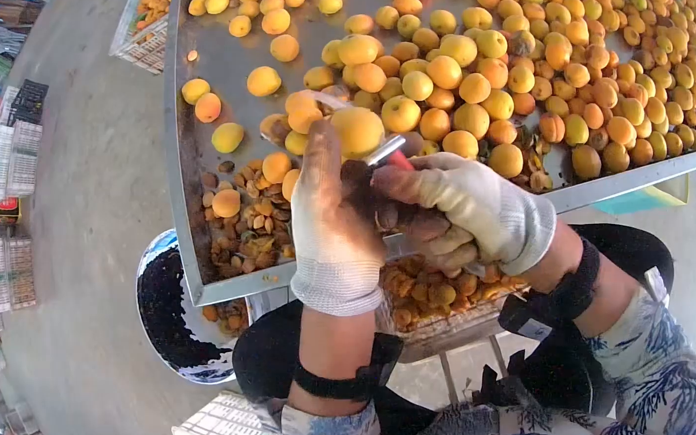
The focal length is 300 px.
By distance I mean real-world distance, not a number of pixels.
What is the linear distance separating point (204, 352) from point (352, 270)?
2.003ft

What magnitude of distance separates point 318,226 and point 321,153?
1.93 inches

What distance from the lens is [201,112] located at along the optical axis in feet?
1.342

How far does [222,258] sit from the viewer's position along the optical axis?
0.394m

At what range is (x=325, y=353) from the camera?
217 mm

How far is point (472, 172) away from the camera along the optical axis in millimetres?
194

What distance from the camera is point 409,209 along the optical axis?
0.724 ft

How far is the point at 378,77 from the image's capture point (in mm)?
330

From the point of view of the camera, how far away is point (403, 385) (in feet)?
2.449

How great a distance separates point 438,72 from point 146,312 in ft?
2.292

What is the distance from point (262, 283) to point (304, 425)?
0.552 ft

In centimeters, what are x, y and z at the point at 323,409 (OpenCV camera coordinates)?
(-2.3, 16.8, 22.7)

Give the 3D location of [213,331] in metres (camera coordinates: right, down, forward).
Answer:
(-0.345, 0.281, 0.674)

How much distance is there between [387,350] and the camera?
10.95 inches

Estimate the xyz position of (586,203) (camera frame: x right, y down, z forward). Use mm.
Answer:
(270, -22, 265)

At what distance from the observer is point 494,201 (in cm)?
18.4
